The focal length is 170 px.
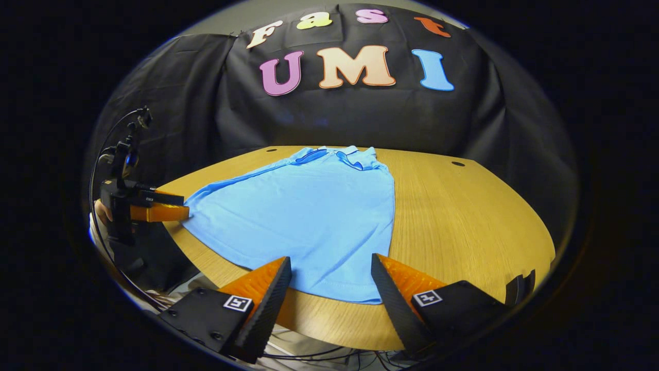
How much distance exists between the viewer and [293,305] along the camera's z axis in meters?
0.113

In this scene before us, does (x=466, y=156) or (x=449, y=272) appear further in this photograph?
(x=466, y=156)

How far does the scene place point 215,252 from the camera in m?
0.168

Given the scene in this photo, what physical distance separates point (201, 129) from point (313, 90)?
728 millimetres

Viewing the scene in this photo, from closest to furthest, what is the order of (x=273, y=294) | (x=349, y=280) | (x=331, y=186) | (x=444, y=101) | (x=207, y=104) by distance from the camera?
(x=273, y=294) → (x=349, y=280) → (x=331, y=186) → (x=444, y=101) → (x=207, y=104)

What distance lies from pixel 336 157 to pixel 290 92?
0.535 m

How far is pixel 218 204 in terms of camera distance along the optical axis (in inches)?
11.20

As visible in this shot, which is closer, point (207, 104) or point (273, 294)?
point (273, 294)

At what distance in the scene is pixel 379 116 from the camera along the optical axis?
26.10 inches

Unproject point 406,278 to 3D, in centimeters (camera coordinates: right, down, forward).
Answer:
(5.6, 7.3, 9.4)

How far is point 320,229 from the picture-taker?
8.80 inches

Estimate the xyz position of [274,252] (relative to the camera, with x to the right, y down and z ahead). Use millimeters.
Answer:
(-68, 86, 179)

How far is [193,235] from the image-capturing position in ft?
0.627

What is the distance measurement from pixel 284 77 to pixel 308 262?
0.940m

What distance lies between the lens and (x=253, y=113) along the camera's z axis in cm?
81.9

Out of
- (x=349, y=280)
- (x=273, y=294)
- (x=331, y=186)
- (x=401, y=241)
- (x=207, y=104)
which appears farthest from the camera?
(x=207, y=104)

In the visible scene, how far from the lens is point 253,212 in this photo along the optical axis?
26.4 cm

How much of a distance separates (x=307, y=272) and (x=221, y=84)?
4.270 ft

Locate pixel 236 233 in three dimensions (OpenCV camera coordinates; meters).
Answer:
(-0.139, 0.073, 0.209)

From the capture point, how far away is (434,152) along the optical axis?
65.1cm

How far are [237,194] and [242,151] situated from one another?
0.766m

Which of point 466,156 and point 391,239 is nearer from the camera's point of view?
point 391,239

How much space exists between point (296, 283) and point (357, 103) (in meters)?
0.784
